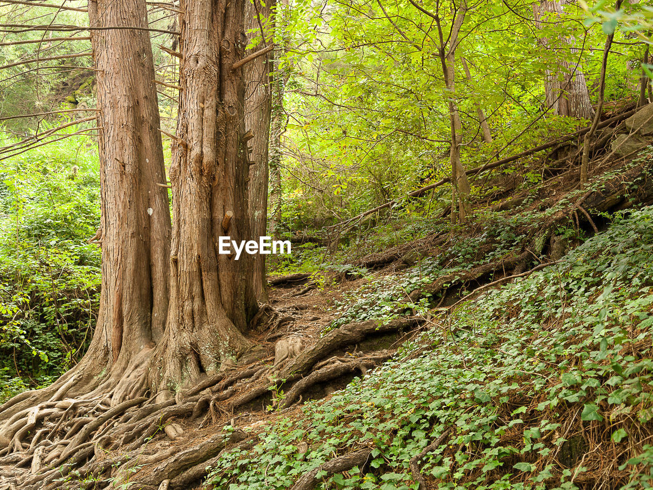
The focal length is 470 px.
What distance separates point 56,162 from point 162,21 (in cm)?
836

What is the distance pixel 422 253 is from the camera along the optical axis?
24.3 feet

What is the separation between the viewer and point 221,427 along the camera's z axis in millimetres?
4644

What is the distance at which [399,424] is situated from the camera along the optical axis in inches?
132

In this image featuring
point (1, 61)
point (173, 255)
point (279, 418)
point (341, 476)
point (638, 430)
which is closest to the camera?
point (638, 430)

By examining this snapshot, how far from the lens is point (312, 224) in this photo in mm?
13751

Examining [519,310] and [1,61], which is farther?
[1,61]

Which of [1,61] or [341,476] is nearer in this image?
[341,476]

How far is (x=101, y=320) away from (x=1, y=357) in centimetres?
344

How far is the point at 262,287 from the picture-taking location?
7638 mm

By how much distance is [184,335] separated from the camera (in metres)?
5.74

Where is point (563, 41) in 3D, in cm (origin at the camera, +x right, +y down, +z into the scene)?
(312, -269, 630)

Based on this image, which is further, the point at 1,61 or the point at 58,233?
the point at 1,61

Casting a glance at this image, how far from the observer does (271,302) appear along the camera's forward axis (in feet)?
25.9

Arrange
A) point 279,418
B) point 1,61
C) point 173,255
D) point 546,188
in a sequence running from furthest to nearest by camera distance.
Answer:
point 1,61 → point 546,188 → point 173,255 → point 279,418

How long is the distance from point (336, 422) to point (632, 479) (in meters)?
2.07

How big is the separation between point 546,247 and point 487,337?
2098 mm

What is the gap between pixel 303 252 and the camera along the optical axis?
39.9 ft

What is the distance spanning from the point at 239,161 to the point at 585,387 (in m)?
4.92

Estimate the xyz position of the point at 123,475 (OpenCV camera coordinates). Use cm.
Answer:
(-182, 206, 414)

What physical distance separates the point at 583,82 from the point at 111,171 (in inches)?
314

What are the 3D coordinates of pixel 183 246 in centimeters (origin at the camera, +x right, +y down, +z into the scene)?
(-182, 2, 589)

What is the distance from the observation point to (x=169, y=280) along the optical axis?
6.53 meters
